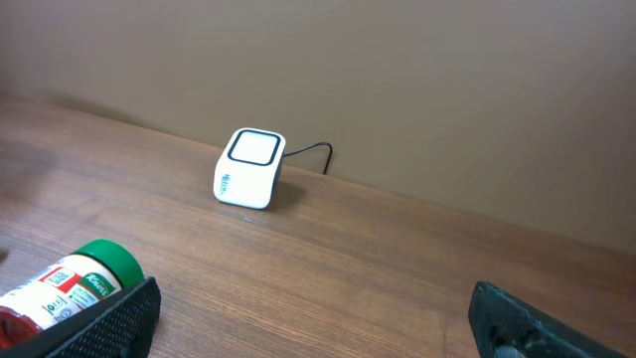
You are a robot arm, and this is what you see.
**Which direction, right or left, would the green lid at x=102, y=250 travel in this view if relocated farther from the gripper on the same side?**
Left

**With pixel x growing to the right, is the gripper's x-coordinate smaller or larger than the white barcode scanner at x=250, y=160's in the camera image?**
Larger

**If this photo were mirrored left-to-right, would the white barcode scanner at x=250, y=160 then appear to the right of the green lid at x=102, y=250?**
No

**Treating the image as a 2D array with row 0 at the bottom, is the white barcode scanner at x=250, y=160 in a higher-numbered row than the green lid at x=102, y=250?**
Yes

